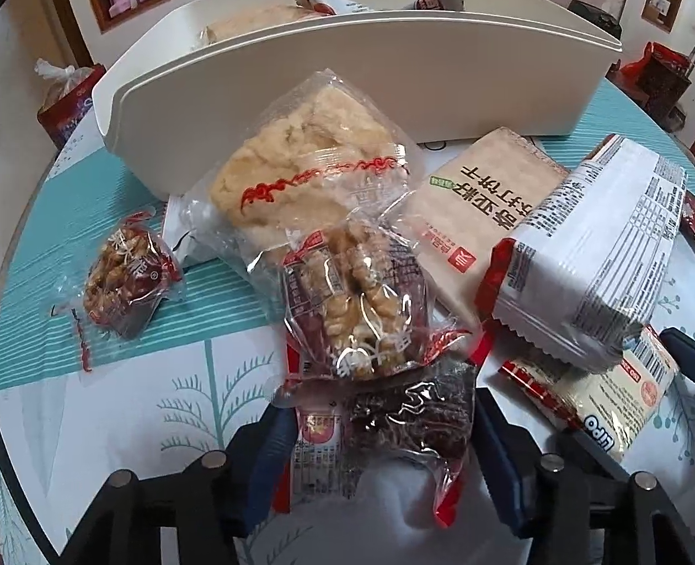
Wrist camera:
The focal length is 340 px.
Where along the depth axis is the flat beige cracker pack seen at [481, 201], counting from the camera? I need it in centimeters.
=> 14.3
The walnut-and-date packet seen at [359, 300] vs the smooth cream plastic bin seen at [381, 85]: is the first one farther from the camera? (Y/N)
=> N.
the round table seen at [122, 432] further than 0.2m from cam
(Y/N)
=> N.
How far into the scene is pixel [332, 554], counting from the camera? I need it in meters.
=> 0.094
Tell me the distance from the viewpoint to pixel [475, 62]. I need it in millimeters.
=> 138
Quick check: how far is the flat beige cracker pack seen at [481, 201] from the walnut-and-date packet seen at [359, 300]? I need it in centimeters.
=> 8.5
